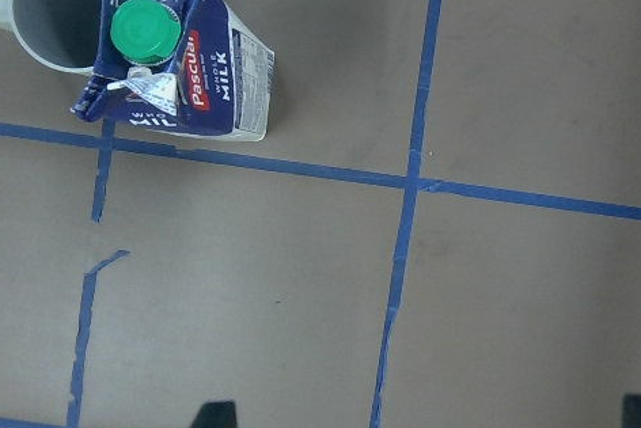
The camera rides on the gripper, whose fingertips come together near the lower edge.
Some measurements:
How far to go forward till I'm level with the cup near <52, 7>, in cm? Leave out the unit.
29.9
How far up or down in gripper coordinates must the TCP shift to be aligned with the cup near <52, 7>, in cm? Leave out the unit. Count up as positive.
15.6
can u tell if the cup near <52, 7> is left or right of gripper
left
